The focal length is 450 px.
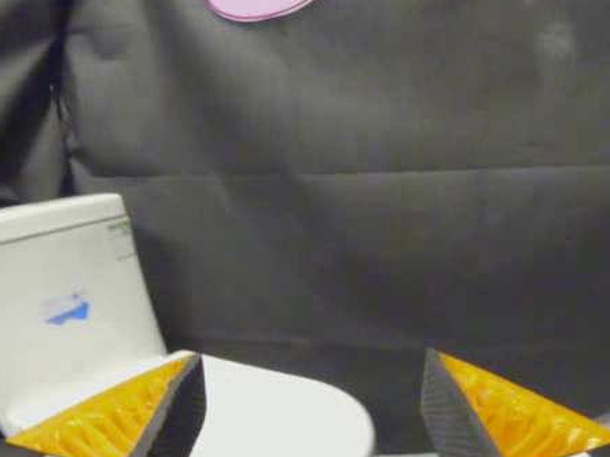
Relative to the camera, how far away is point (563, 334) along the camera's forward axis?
68.6 cm

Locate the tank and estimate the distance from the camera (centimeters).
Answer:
(39, 298), 54.1 centimeters

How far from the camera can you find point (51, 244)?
0.558 m

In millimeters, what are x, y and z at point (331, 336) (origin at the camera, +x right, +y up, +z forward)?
(48, -232, 814)

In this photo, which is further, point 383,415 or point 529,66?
point 383,415

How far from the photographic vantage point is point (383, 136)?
2.256 ft

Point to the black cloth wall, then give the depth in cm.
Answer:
(423, 202), 69.5 cm

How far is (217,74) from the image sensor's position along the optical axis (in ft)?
2.467

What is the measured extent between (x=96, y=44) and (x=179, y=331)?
716 mm

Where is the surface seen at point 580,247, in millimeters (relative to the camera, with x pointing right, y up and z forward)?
(448, -45, 639)

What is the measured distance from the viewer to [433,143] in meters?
0.667

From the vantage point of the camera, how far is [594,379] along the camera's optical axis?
0.696 m

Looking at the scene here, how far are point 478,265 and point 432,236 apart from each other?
9.7cm

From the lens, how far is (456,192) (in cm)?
67.6

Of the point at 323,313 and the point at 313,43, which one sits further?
the point at 323,313

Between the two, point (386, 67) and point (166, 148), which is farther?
point (166, 148)

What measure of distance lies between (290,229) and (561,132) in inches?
19.24

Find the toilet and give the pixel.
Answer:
[263,449]

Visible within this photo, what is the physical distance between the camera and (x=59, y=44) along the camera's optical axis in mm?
792

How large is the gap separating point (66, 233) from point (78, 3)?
2.038ft
